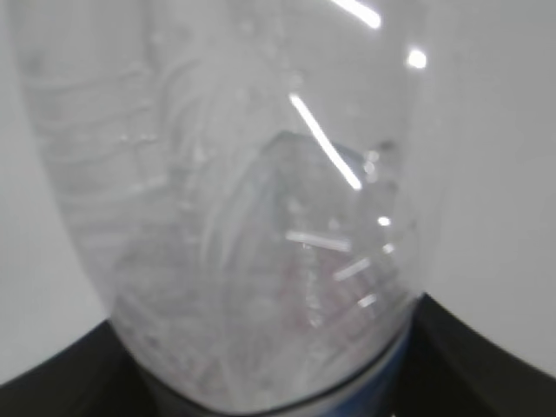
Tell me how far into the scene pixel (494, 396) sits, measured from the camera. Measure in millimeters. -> Approximately 62 millimeters
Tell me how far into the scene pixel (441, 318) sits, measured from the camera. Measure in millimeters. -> Approximately 89 millimeters
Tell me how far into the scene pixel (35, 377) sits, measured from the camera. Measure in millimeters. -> Approximately 70 millimeters
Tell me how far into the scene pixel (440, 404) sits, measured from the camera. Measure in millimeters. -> Approximately 75 millimeters
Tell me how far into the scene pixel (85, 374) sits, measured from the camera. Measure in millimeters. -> Approximately 70 millimeters
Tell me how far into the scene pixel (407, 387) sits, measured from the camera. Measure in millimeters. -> Approximately 92 millimeters
